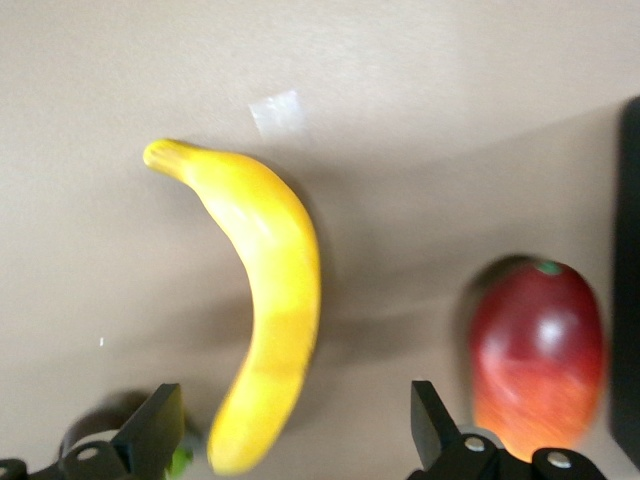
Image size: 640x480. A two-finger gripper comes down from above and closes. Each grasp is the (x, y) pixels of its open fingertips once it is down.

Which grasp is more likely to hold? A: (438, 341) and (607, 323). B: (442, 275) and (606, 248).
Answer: A

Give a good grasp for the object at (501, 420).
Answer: [[441, 364], [606, 327]]

